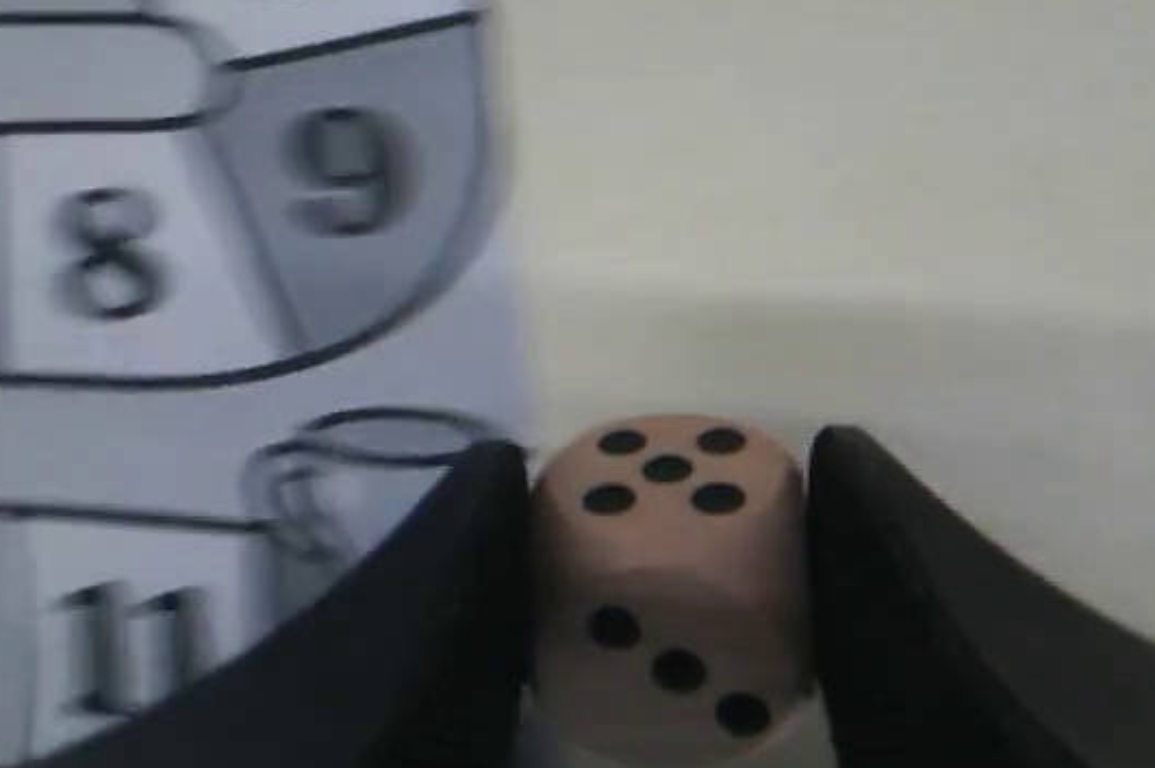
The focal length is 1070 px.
**Question:** Compute the depth of the die at column 669, row 580 in camera coordinates.
**Answer:** 10.6 cm.

**Question:** To grasp the die at column 669, row 580, what opening width is needed?
**Answer:** 2.8 cm.

